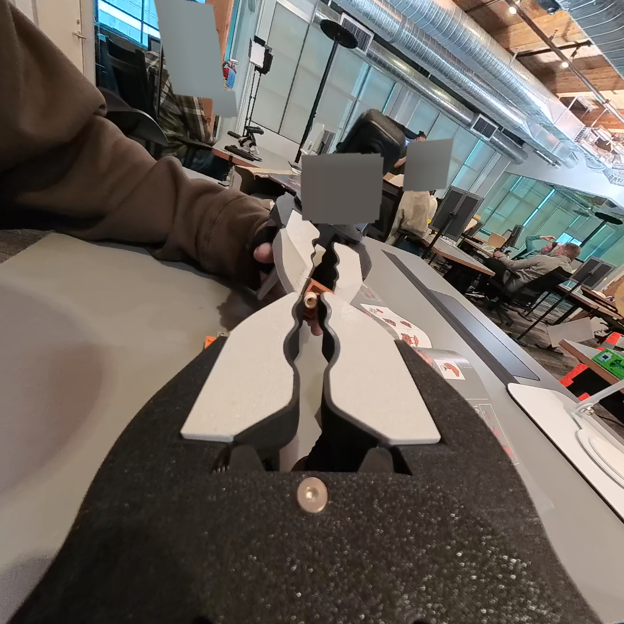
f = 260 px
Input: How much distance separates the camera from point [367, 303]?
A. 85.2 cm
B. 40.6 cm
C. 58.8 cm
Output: B.
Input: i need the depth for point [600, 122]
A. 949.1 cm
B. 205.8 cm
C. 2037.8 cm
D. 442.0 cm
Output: D.
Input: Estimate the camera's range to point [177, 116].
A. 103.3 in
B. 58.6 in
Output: B.
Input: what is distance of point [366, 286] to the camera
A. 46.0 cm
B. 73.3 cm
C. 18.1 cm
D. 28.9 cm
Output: A.
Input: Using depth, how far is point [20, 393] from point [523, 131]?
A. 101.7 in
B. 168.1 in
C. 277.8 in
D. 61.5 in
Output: C.
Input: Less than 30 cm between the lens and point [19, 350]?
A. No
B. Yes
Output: B.
